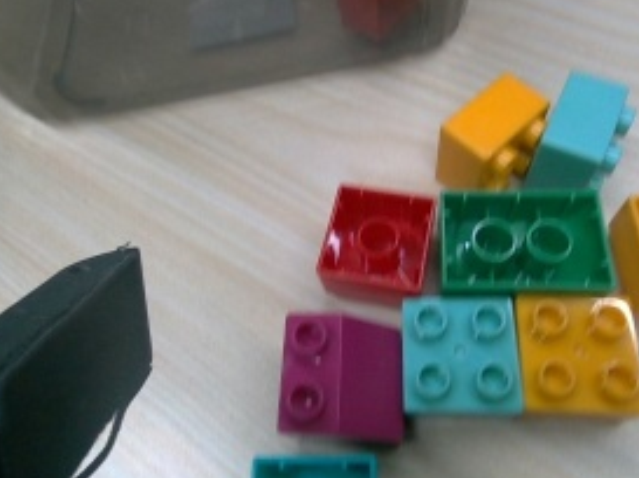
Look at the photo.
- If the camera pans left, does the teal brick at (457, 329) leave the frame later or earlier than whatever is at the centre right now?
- Earlier.
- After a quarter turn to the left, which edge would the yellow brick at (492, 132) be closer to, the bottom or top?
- Top.
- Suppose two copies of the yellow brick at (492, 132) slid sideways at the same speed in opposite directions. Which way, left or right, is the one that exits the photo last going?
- Left.
